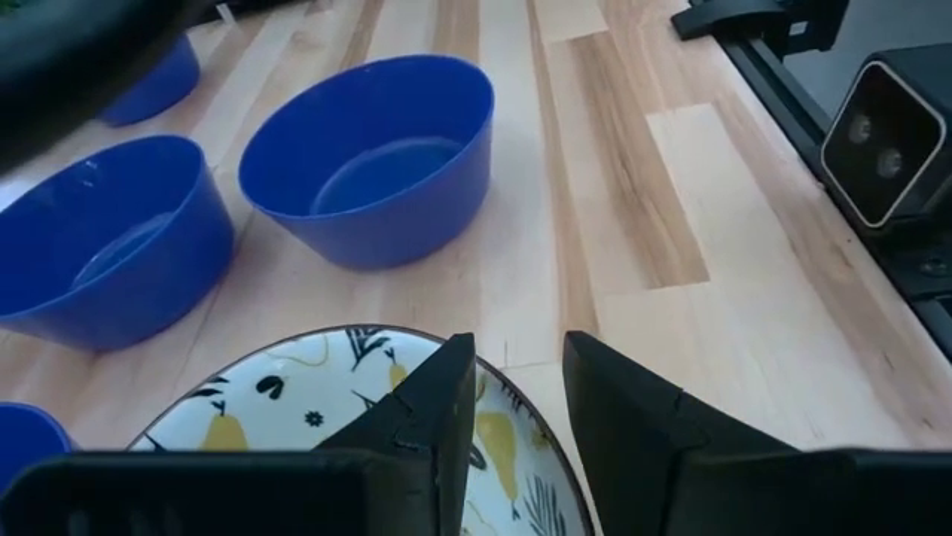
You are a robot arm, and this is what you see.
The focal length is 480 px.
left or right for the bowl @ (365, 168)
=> The lateral correction needed for the bowl @ (365, 168) is to the left.
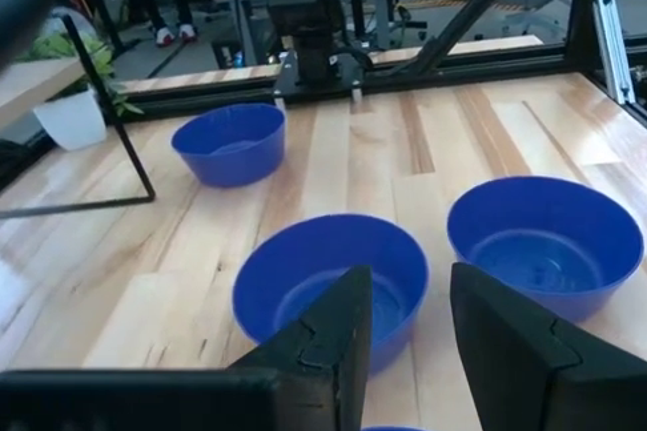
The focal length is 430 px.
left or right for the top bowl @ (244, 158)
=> The lateral correction needed for the top bowl @ (244, 158) is to the left.
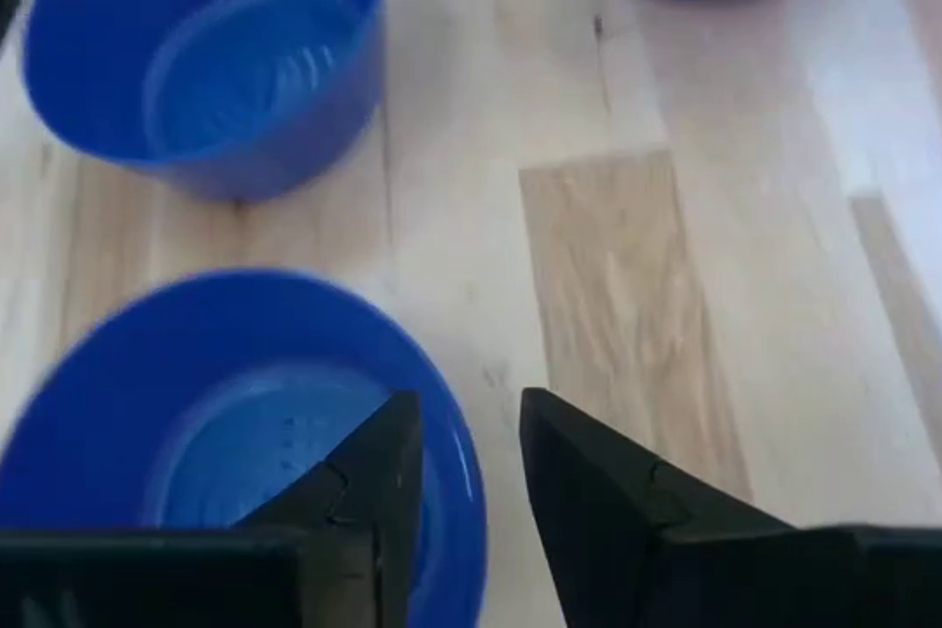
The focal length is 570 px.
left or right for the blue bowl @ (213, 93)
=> The lateral correction needed for the blue bowl @ (213, 93) is to the left.
